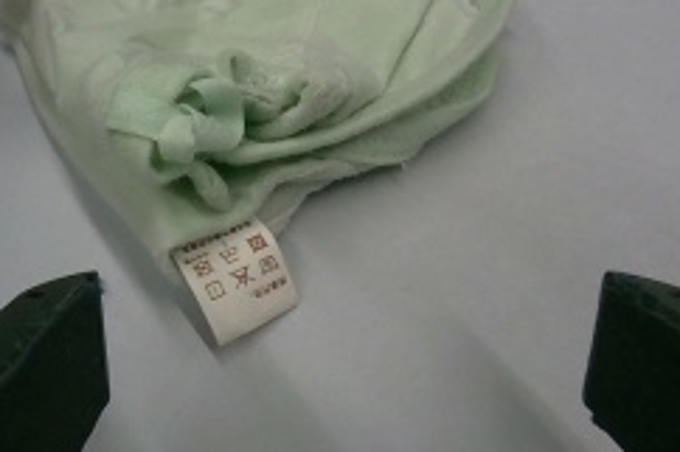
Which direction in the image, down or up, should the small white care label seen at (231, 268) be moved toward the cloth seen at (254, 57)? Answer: Up
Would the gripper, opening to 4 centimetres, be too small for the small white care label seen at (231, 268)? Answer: No
